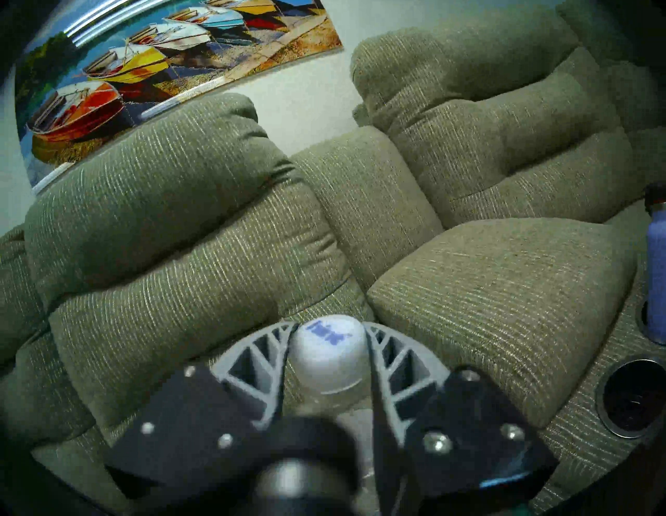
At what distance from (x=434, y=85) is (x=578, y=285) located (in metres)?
0.53

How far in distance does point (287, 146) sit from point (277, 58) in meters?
0.31

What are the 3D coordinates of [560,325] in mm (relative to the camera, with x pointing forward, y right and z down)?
(215, 228, 68)

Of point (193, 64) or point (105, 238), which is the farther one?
point (193, 64)

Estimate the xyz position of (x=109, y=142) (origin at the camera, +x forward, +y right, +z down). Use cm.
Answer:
(66.1, -69.4, -35.6)

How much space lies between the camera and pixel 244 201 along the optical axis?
0.45 meters

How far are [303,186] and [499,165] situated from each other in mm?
455

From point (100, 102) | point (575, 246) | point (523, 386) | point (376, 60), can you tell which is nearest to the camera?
point (523, 386)

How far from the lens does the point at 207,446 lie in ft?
0.17

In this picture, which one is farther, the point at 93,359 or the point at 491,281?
the point at 93,359

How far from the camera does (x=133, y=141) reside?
39.6cm

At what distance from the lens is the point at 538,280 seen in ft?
0.87

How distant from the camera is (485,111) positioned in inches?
21.16

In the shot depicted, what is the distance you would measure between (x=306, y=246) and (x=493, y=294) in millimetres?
300

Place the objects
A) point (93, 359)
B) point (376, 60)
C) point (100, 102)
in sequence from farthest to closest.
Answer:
1. point (100, 102)
2. point (376, 60)
3. point (93, 359)

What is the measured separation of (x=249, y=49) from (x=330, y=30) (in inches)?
12.39

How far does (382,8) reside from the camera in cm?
85.9

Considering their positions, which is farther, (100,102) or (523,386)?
(100,102)

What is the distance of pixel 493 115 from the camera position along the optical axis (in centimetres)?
53.2

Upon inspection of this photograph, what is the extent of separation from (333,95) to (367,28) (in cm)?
34.0

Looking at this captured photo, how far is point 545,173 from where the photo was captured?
21.11 inches

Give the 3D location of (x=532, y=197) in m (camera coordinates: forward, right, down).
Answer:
(0.536, 0.472, -0.140)

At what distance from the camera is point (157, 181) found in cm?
38.4
